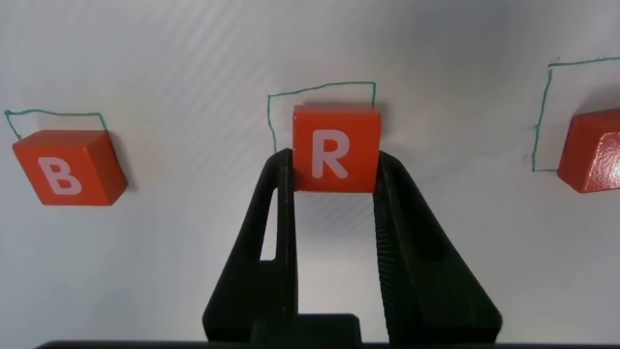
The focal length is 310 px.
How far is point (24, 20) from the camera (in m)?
0.11
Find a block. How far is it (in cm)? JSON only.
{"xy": [596, 150], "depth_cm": 11.7}
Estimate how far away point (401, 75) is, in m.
0.12
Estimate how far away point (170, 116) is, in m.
0.13
